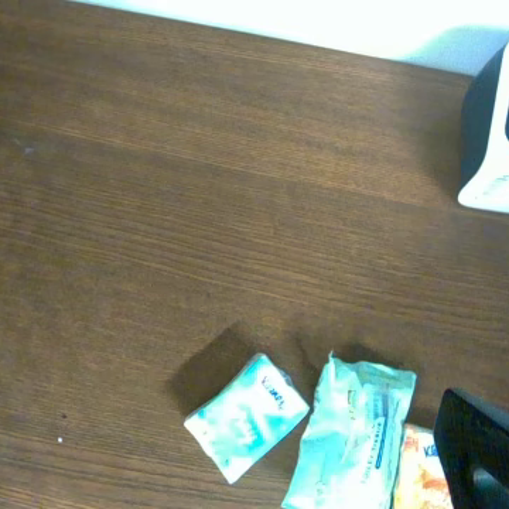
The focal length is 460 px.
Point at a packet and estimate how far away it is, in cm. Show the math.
Pixel: (345, 472)
Opposite edges: (306, 430), (399, 449)
Size in pixels = √((399 − 306)² + (449 − 430)²) = 95 px
Physical size ≈ 6.2 cm
Distance = focal length × physical size / size in pixels = 460 × 6.2 / 95 = 30.0 cm
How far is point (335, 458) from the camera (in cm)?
30.5
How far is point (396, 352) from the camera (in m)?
0.363
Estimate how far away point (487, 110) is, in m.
0.362
